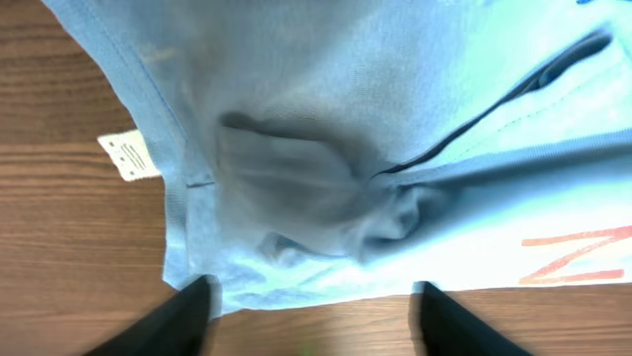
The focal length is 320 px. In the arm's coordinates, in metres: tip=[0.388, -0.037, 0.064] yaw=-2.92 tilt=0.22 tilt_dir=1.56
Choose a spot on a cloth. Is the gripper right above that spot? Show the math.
Cloth: at (346, 119)
Going straight down, the gripper lands at: (322, 171)
Error right in the image ≈ 0.009 m
Error up in the image ≈ 0.023 m
Image right, in the arm's axes = (cos(yaw), sin(yaw)) = (cos(-2.92), sin(-2.92)) = (-0.976, -0.220)
Image up, in the arm's axes = (-sin(yaw), cos(yaw)) = (0.220, -0.976)
Move = error right · image right + error up · image up = 0.009 · (-0.976, -0.220) + 0.023 · (0.220, -0.976) = (-0.004, -0.024) m
Target = tip + move = (0.388, -0.037) + (-0.004, -0.024) = (0.384, -0.061) m
Distance to move = √((-0.004)² + (-0.024)²) = 0.024 m
Lined up (within 0.02 m)? 0.024 ≥ 0.02, so no
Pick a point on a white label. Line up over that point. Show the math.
White label: at (128, 159)
Going straight down, the gripper lands at: (322, 171)
Error right in the image ≈ -0.095 m
Error up in the image ≈ -0.005 m (measured parallel to the ground, though from here the point appears above the landing spot)
Image right, in the arm's axes = (cos(yaw), sin(yaw)) = (cos(-2.92), sin(-2.92)) = (-0.976, -0.220)
Image up, in the arm's axes = (-sin(yaw), cos(yaw)) = (0.220, -0.976)
Move = error right · image right + error up · image up = -0.095 · (-0.976, -0.220) + (-0.005) · (0.220, -0.976) = (0.092, 0.026) m
Target = tip + move = (0.388, -0.037) + (0.092, 0.026) = (0.480, -0.011) m
Distance to move = √(0.092² + 0.026²) = 0.096 m
Lined up before the move (within 0.02 m)? 0.096 ≥ 0.02, so no
